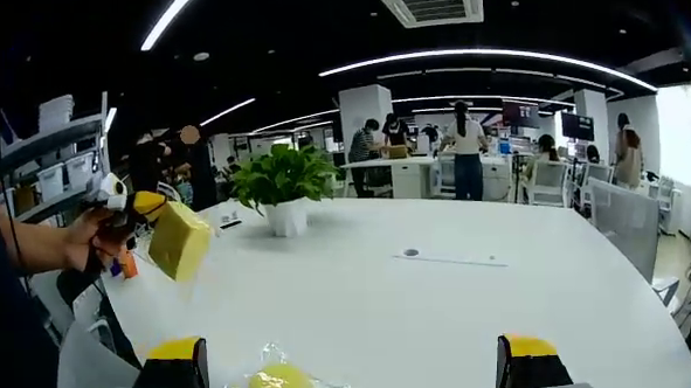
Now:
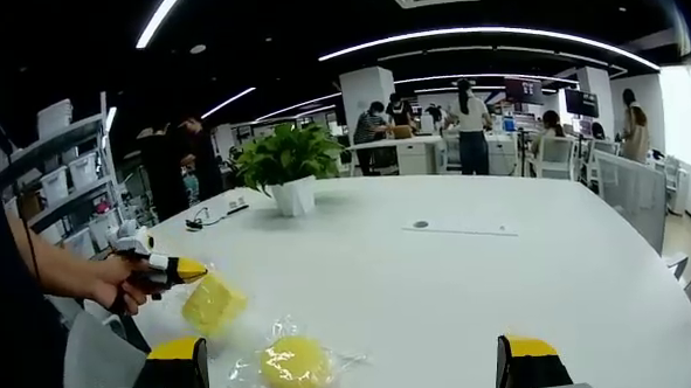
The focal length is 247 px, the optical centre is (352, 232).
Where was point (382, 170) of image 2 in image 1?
[376, 189]
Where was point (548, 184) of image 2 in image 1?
[541, 211]
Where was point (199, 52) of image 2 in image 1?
[202, 59]
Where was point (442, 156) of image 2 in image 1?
[436, 177]
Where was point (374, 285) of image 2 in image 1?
[362, 314]
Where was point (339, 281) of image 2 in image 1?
[328, 308]
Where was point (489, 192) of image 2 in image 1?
[481, 219]
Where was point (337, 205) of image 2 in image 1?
[329, 227]
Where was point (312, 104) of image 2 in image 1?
[310, 119]
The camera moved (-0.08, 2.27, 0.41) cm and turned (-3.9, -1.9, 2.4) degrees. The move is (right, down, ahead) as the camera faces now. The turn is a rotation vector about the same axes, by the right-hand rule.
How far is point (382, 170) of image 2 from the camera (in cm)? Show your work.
Same point in image 1: (376, 189)
Lens distortion: small
Without the rotation = (376, 189) rotated by (3.9, 1.9, -2.4) degrees = (382, 170)
Shift in x = 382 - 382 = 0 px, too small to triangulate
Depth ≈ 403.3 cm
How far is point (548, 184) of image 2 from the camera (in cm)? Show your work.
Same point in image 1: (541, 211)
Lens distortion: too large to triangulate
Depth ≈ 76.5 cm
